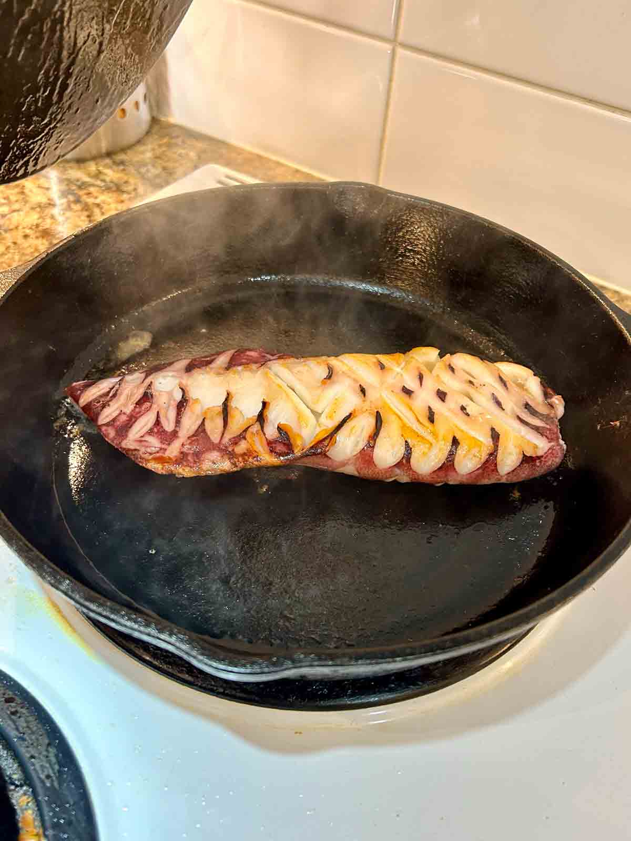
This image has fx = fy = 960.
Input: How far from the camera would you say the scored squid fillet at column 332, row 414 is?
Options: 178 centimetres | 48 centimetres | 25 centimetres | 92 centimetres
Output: 48 centimetres
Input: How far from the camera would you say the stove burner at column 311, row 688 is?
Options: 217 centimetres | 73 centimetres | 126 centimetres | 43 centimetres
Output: 43 centimetres
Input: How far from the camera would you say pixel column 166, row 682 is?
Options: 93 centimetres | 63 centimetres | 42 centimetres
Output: 42 centimetres
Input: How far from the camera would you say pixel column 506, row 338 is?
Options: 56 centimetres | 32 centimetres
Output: 56 centimetres
